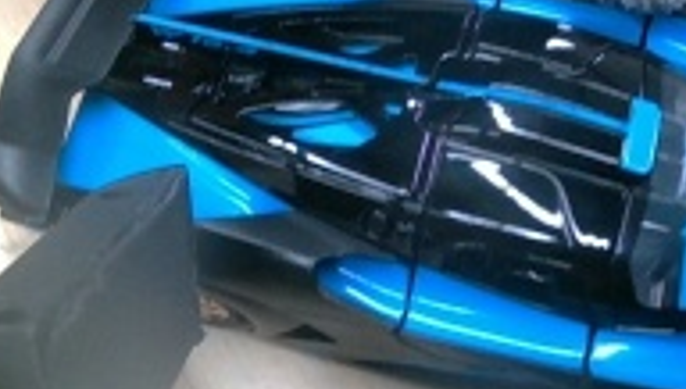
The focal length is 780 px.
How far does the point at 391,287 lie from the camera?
0.10 meters

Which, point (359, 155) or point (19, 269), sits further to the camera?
point (359, 155)

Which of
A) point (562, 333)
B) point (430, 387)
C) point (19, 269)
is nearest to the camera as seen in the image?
point (19, 269)

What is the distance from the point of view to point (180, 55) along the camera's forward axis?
0.378 feet

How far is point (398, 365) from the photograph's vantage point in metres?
0.11

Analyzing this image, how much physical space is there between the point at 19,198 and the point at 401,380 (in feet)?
0.20

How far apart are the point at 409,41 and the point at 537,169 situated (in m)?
0.03

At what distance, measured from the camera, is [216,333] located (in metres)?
0.13

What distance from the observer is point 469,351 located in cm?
9.9

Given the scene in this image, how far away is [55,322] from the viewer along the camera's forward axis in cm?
6.5

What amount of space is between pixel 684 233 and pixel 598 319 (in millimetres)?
17

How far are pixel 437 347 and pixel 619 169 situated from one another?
1.30 inches

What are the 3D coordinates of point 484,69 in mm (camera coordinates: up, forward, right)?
(17, 106, 20)

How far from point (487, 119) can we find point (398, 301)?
0.03 metres

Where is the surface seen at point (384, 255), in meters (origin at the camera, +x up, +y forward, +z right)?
(-0.008, 0.101, 0.006)

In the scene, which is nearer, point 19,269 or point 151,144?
point 19,269

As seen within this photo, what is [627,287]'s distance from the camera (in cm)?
9.6

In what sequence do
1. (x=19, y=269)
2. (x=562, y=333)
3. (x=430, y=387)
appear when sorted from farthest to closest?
(x=430, y=387)
(x=562, y=333)
(x=19, y=269)

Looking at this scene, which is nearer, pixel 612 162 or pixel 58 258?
pixel 58 258

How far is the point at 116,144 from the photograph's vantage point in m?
0.11

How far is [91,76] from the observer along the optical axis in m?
0.11

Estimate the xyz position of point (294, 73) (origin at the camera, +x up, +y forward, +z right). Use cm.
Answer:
(1.7, 11.0, -0.7)
